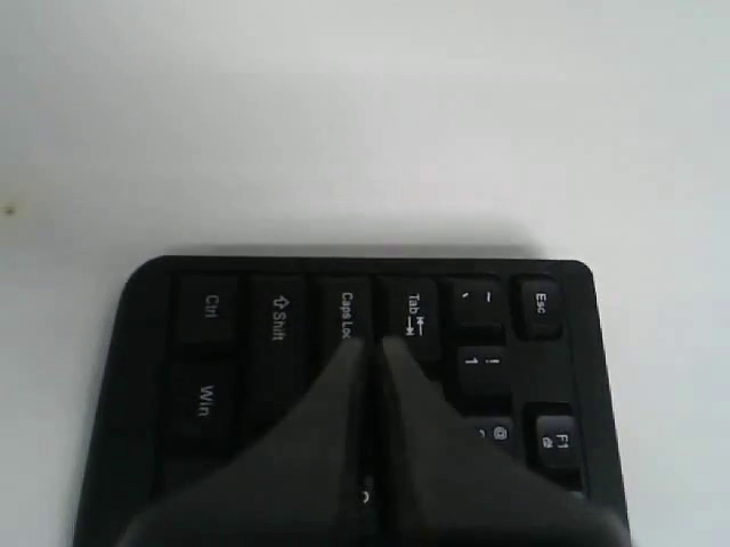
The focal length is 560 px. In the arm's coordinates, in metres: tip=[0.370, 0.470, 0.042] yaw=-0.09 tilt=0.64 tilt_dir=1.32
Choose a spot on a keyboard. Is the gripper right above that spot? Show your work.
Keyboard: at (224, 339)
Where the gripper would land: (345, 408)
Offset right in the image ≈ -0.035 m
Offset up in the image ≈ 0.018 m
Image right, in the arm's axes = (cos(yaw), sin(yaw)) = (cos(-0.09), sin(-0.09)) = (0.996, -0.090)
Image up, in the arm's axes = (-sin(yaw), cos(yaw)) = (0.090, 0.996)
Move = offset right · image right + offset up · image up = -0.035 · (0.996, -0.090) + 0.018 · (0.090, 0.996) = (-0.033, 0.021) m
New position = tip + move = (0.370, 0.470) + (-0.033, 0.021) = (0.337, 0.491) m
Distance to move = √((-0.033)² + 0.021²) = 0.039 m
Lined up (within 0.02 m)? 0.039 ≥ 0.02, so no
